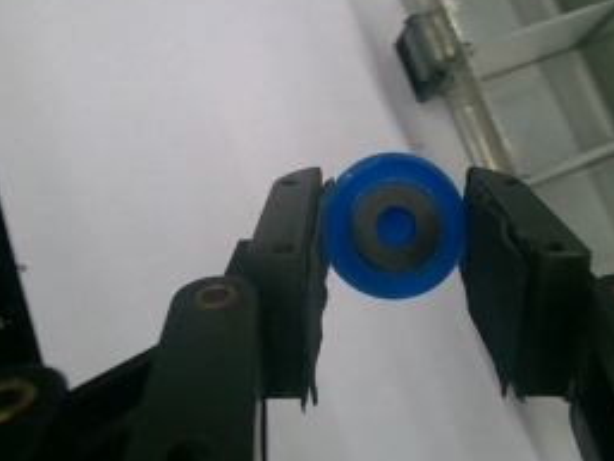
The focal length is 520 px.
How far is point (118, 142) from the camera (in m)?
0.20
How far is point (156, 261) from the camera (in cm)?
19.7
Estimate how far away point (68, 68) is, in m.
0.21
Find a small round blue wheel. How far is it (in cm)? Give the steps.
Location: (393, 218)
Endpoints: (393, 154), (393, 297)
Apparent size = 297 - 154 = 143 px
Physical size ≈ 2.6 cm
Depth = focal length * physical size / apparent size = 520 * 2.6 / 143 = 9.5 cm
